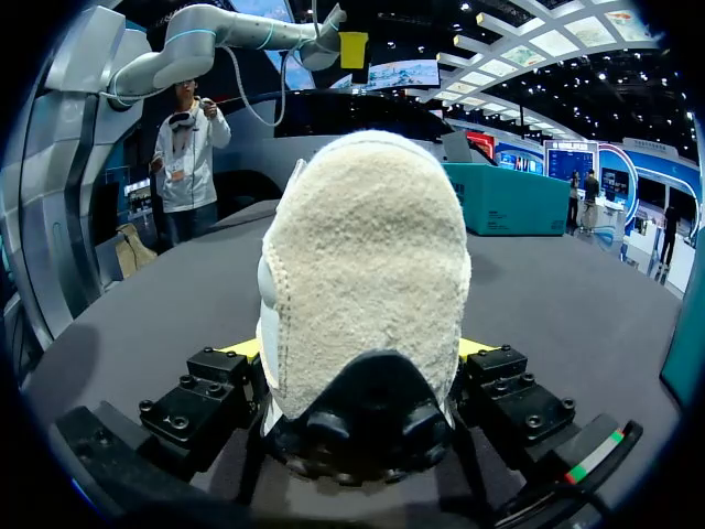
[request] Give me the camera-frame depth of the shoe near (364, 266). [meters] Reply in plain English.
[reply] Close to 0.06 meters.
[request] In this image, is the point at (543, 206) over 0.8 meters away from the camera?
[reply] No
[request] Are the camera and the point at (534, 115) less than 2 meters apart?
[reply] No
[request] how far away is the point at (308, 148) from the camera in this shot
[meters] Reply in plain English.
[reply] The camera is 2.32 meters from the point at (308, 148).
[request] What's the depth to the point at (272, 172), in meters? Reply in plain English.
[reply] 2.35 meters from the camera.
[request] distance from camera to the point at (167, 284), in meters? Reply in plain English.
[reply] 0.23 meters or so.
